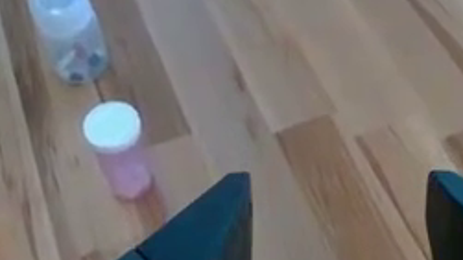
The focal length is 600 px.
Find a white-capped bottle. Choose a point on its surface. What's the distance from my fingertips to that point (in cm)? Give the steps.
Where the fingertips would meet: at (348, 197), depth ≈ 10.9 cm
White-capped bottle: at (72, 45), depth ≈ 34.3 cm
Ahead = object depth - fingertip depth = 34.3 - 10.9 = 23.4 cm
Right of the fingertips ≈ -13.6 cm
Down from the fingertips ≈ -4.8 cm
Straight-line distance = sqrt(ahead^2 + right^2 + down^2) = sqrt(23.4^2 + (-13.6)^2 + (-4.8)^2) = 27.5 cm
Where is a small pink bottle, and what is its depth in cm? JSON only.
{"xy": [109, 120], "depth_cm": 28.6}
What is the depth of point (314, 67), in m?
0.390
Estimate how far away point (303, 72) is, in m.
0.386
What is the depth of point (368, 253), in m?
0.318
